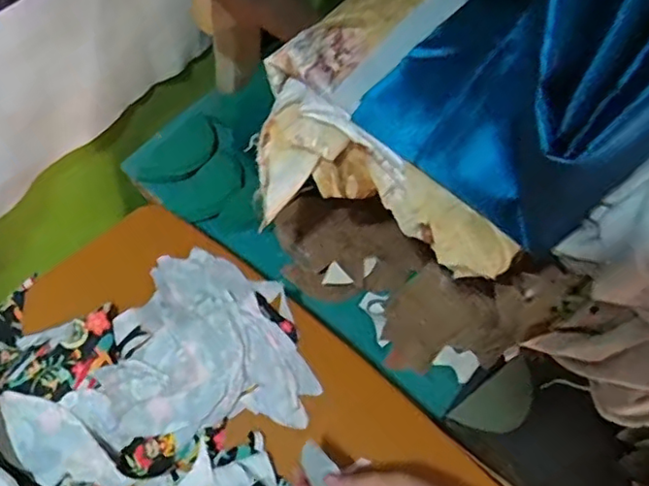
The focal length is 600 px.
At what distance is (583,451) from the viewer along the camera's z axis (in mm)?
648

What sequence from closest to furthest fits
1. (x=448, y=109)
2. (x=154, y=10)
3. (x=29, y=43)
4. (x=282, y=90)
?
1. (x=448, y=109)
2. (x=282, y=90)
3. (x=29, y=43)
4. (x=154, y=10)

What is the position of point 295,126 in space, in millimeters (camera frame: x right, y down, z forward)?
(-27, -99, 518)

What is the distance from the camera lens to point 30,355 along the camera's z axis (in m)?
0.513

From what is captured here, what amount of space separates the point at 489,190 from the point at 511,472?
0.336 meters

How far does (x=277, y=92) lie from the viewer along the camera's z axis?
0.532 metres

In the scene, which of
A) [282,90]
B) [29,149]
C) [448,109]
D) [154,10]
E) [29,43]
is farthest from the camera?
[154,10]

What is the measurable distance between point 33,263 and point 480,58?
28.32 inches

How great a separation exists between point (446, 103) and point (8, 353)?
1.461 ft

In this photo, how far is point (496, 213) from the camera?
465mm

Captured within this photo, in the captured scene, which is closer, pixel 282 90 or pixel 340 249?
pixel 282 90

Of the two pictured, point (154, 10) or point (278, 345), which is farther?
point (154, 10)

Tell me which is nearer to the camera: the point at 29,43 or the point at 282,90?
the point at 282,90

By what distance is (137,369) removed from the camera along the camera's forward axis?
21.06 inches

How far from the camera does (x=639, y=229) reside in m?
0.426

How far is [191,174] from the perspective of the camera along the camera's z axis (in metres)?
0.785

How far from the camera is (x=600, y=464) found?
645 millimetres

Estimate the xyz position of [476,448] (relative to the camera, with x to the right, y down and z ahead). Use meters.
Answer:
(0.156, 0.216, 0.651)

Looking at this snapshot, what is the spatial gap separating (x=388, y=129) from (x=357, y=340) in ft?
1.008

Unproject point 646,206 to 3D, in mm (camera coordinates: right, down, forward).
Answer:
(209, -24, 431)

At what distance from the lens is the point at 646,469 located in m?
0.640

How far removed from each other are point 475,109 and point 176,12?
0.474 metres

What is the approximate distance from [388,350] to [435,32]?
34.8 centimetres
